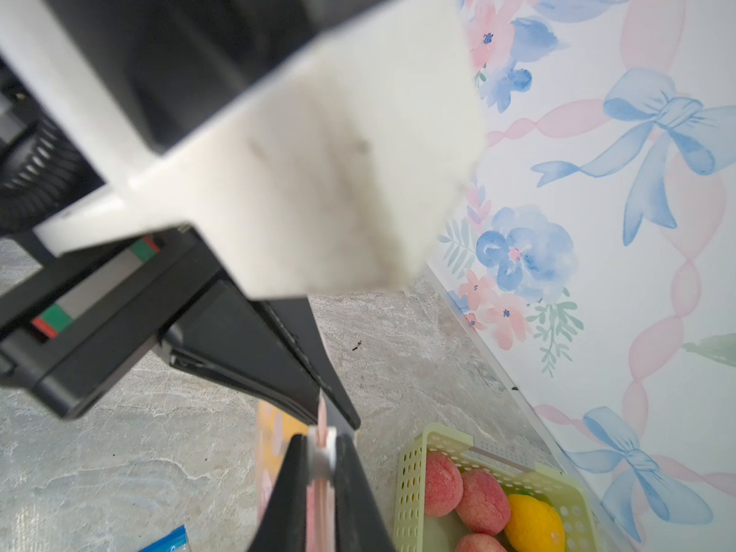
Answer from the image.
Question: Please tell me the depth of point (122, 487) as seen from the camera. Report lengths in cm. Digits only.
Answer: 29.3

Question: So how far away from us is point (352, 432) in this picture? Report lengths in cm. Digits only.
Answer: 11.9

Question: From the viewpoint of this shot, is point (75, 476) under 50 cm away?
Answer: Yes.

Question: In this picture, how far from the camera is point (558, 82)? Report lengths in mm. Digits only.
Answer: 466

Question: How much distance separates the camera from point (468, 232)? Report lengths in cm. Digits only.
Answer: 61.3

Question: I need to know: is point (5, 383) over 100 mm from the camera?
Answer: No.

